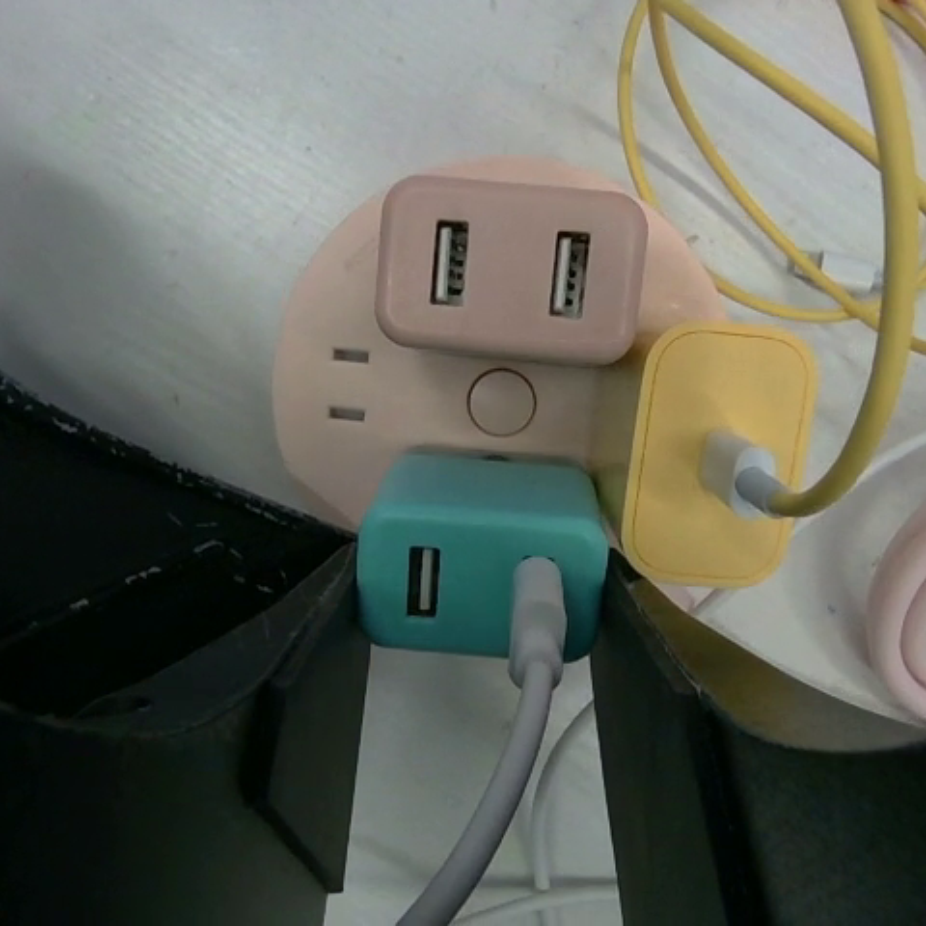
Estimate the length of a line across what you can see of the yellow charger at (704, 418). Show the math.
Actual span ≈ 4.3 cm
Edges: (680, 583), (718, 324)
Span in the image = √((718 − 680)² + (583 − 324)²) = 262 px
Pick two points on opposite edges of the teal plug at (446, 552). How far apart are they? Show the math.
Actual span ≈ 3.9 cm
Edges: (359, 545), (603, 567)
Span in the image = √((603 − 359)² + (567 − 545)²) = 245 px
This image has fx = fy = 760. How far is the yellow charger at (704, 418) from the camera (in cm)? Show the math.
Depth = focal length × actual span / span in the image = 760 × 4.3 / 262 = 12.5 cm
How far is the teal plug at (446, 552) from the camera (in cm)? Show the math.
Depth = focal length × actual span / span in the image = 760 × 3.9 / 245 = 12.1 cm
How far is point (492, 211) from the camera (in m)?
0.12
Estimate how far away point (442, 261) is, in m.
0.12
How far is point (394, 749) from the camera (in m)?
0.20
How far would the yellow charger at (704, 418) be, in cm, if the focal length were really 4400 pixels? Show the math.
Depth = focal length × actual span / span in the image = 4400 × 4.3 / 262 = 72.2 cm
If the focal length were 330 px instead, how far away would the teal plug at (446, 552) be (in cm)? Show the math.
Depth = focal length × actual span / span in the image = 330 × 3.9 / 245 = 5.3 cm
